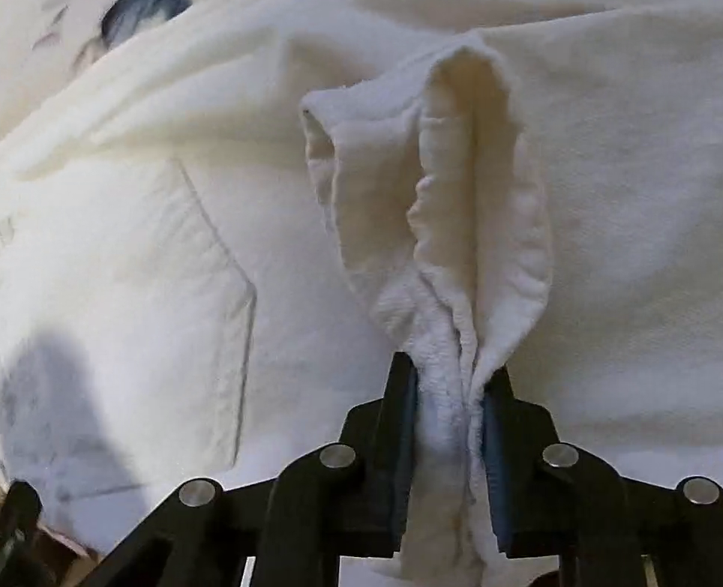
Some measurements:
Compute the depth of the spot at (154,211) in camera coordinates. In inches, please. It's roughly 6.7 inches from the lens.
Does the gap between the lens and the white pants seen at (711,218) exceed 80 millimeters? yes
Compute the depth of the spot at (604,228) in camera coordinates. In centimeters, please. I'd say 11.4 centimeters.
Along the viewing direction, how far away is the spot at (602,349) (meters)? I'd say 0.114 meters.
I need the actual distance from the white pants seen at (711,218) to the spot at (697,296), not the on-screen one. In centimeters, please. I'd say 2.4 centimeters.
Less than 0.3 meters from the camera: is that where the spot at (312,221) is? yes
